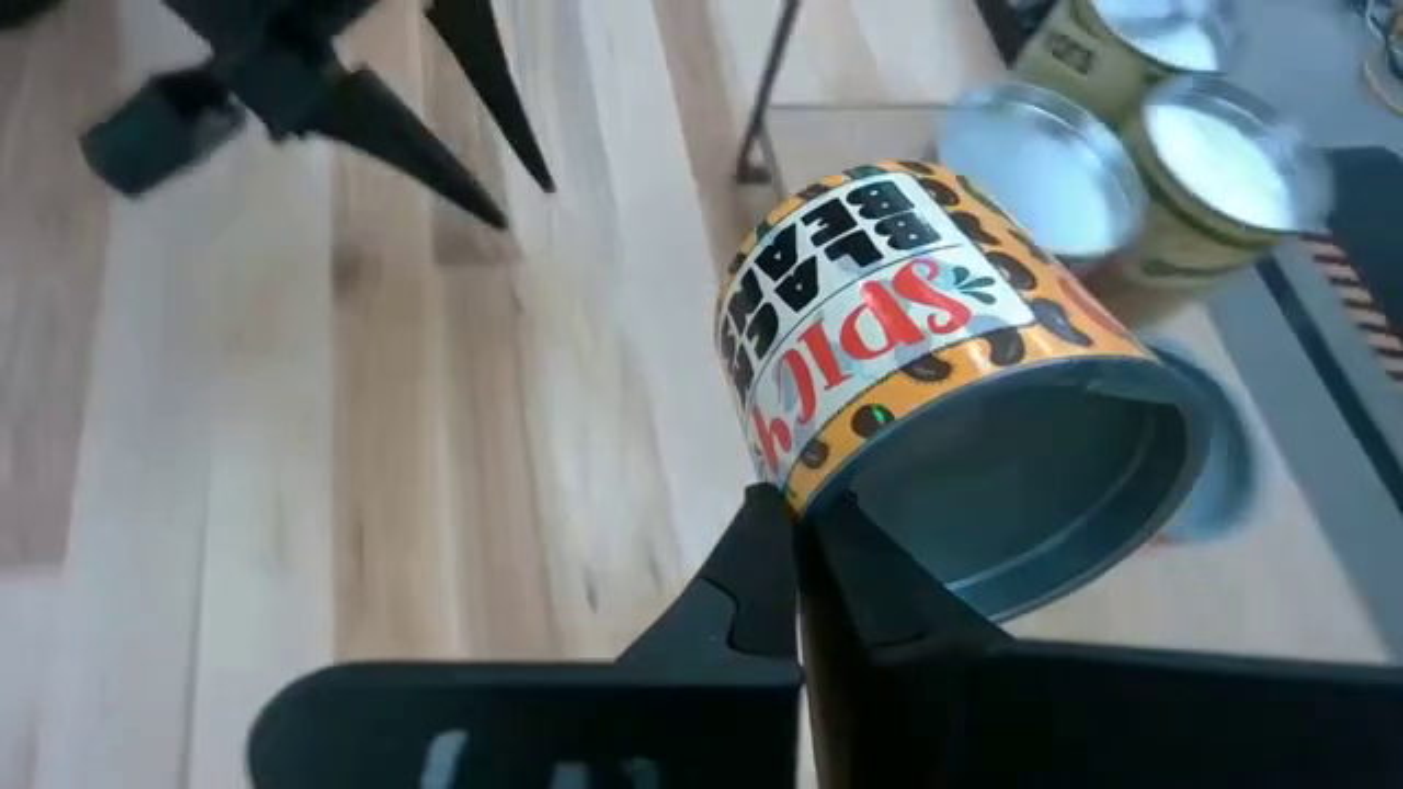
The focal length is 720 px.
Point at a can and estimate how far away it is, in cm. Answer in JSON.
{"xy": [952, 395], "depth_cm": 8.8}
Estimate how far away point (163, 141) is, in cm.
20.5
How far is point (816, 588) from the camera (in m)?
0.081
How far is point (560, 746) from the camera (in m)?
0.035
